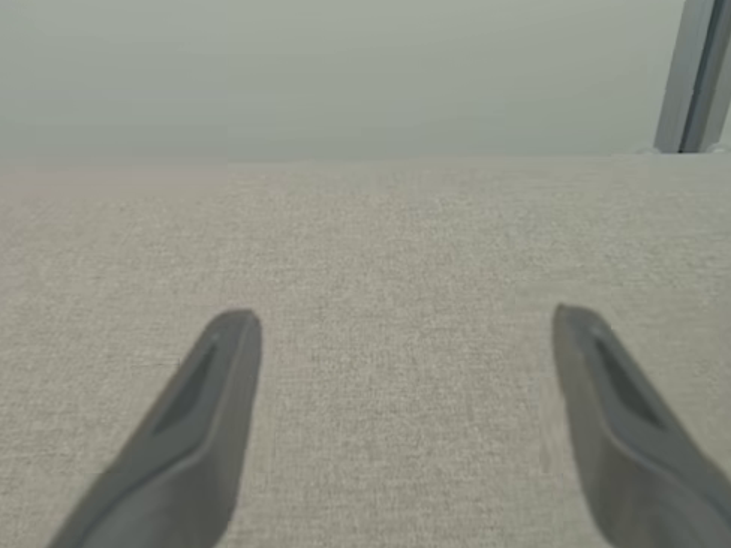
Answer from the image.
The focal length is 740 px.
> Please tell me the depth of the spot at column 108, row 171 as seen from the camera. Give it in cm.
40.6
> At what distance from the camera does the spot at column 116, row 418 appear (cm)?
23.6
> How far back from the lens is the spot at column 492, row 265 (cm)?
29.9
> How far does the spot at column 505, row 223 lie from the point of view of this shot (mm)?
329
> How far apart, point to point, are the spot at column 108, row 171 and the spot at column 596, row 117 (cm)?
45.0
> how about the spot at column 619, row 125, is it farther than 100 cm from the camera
No
